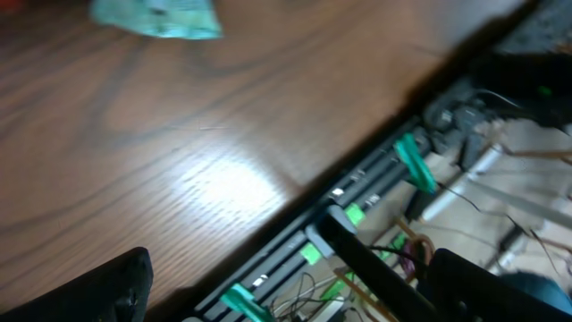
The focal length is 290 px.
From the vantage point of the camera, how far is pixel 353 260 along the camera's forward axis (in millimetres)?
253

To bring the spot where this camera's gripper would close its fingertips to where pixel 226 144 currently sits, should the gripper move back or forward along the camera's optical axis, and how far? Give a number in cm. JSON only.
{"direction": "forward", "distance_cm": 16.4}

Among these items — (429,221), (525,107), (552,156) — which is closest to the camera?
(525,107)

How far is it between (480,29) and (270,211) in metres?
0.321

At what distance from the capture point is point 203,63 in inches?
9.13

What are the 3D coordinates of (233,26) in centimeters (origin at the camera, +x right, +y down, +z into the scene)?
(-4.4, -10.9, 23.3)

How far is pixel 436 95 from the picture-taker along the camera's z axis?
0.316m

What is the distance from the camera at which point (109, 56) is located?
0.676 feet

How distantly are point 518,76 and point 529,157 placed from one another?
1.947 metres

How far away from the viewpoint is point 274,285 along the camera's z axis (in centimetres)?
30.4

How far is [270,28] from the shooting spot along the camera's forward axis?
0.244 m

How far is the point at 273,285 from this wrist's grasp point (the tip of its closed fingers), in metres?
0.230

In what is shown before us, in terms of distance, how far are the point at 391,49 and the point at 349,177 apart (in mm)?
138

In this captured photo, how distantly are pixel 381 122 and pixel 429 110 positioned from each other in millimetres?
50

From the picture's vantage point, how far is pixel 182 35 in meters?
0.201

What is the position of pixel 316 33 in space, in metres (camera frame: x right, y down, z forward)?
(0.026, -0.116, 0.261)

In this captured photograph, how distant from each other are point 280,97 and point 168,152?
0.108 m

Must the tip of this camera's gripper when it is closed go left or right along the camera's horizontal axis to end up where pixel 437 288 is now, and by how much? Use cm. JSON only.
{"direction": "right", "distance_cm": 4.6}

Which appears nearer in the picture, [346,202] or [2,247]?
[2,247]

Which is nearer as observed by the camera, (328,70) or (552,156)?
(328,70)

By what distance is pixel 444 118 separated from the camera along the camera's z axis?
1.028 feet

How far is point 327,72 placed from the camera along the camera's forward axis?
0.277 m

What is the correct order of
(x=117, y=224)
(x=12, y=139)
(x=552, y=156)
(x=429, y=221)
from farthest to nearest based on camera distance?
(x=552, y=156) → (x=429, y=221) → (x=117, y=224) → (x=12, y=139)

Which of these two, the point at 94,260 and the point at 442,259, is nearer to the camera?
the point at 442,259

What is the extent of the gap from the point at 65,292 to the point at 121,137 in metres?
0.185

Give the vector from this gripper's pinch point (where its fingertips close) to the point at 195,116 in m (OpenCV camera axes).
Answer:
(-0.076, -0.071, 0.146)

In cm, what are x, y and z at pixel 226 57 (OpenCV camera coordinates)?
(-5.1, -8.5, 23.8)
